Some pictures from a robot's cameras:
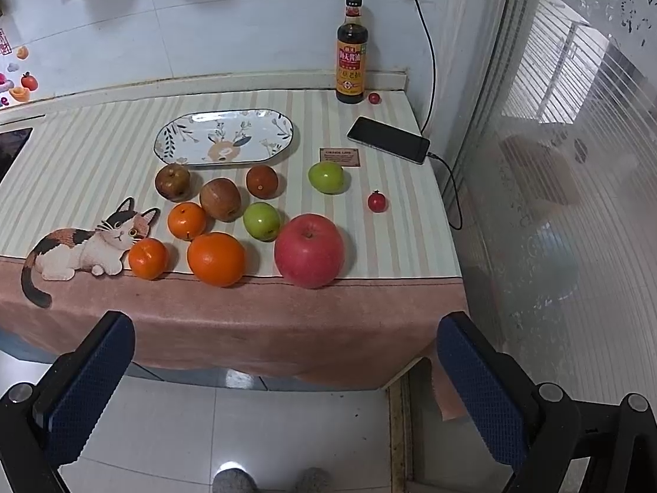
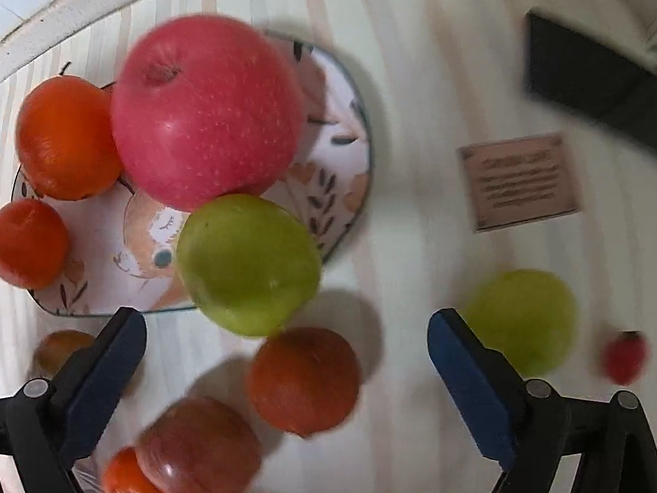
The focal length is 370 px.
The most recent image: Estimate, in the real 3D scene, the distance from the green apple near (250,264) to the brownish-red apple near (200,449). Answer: 4.0 inches.
